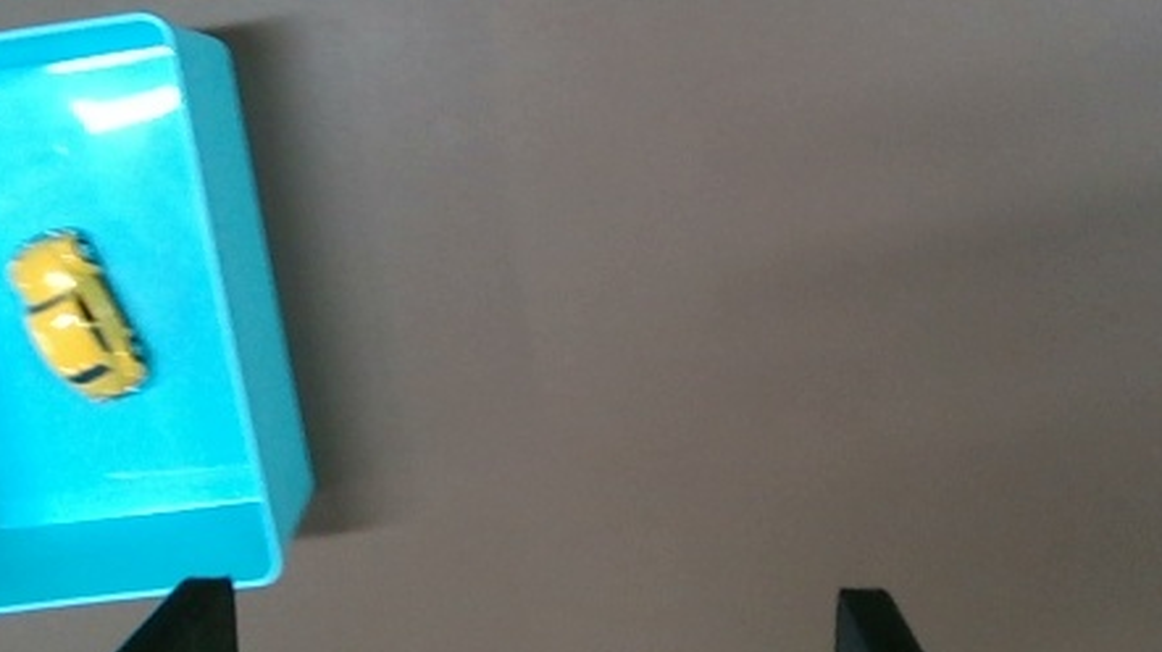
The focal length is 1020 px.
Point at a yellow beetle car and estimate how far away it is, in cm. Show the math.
Pixel: (82, 335)
Opposite edges: (35, 239), (115, 399)
Size in the image = √((115 - 35)² + (399 - 239)²) = 179 px
Actual size ≈ 11.2 cm
Distance from the camera = focal length · actual size / size in the image = 1020 · 11.2 / 179 = 63.8 cm
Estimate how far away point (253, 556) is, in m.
0.602
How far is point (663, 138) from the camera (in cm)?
63.0
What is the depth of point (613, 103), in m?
0.627
